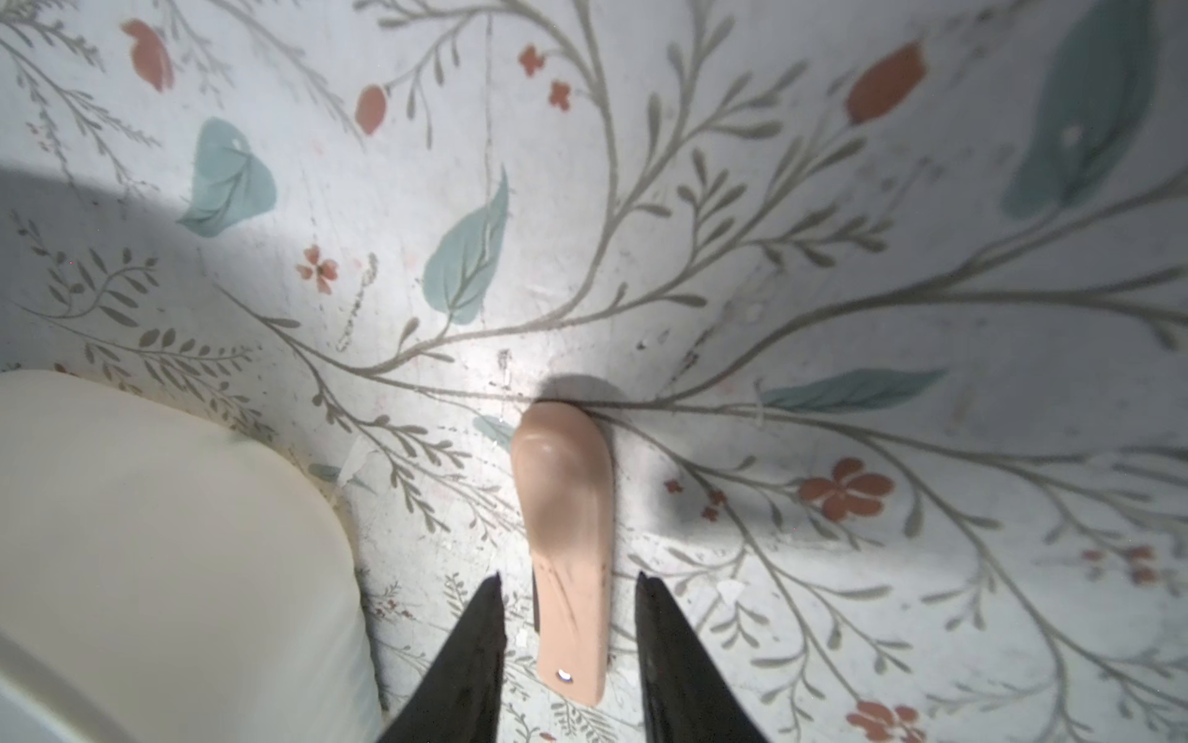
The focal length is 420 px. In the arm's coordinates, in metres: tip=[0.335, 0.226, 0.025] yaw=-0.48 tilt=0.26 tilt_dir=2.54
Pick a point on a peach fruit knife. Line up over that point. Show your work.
Peach fruit knife: pixel (567, 553)
Going straight down, the gripper lands at: (585, 577)
Offset right in the image ≈ -0.005 m
Offset up in the image ≈ 0.007 m
Image right, in the arm's axes = (cos(yaw), sin(yaw)) = (cos(-0.48), sin(-0.48)) = (0.887, -0.462)
Image up, in the arm's axes = (-sin(yaw), cos(yaw)) = (0.462, 0.887)
Move = offset right × image right + offset up × image up = -0.005 × (0.887, -0.462) + 0.007 × (0.462, 0.887) = (-0.001, 0.009) m
Goal = tip + move = (0.335, 0.226) + (-0.001, 0.009) = (0.334, 0.235) m
Distance to move = √((-0.001)² + 0.009²) = 0.009 m
Already lined up (within 0.02 m)? 0.009 < 0.02, so yes
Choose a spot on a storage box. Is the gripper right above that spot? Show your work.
Storage box: pixel (160, 548)
Going straight down, the gripper lands at: (585, 577)
Offset right in the image ≈ -0.091 m
Offset up in the image ≈ 0.012 m
Image right, in the arm's axes = (cos(yaw), sin(yaw)) = (cos(-0.48), sin(-0.48)) = (0.887, -0.462)
Image up, in the arm's axes = (-sin(yaw), cos(yaw)) = (0.462, 0.887)
Move = offset right × image right + offset up × image up = -0.091 × (0.887, -0.462) + 0.012 × (0.462, 0.887) = (-0.075, 0.053) m
Goal = tip + move = (0.335, 0.226) + (-0.075, 0.053) = (0.260, 0.279) m
Distance to move = √((-0.075)² + 0.053²) = 0.092 m
Lined up (within 0.02 m)? 0.092 ≥ 0.02, so no
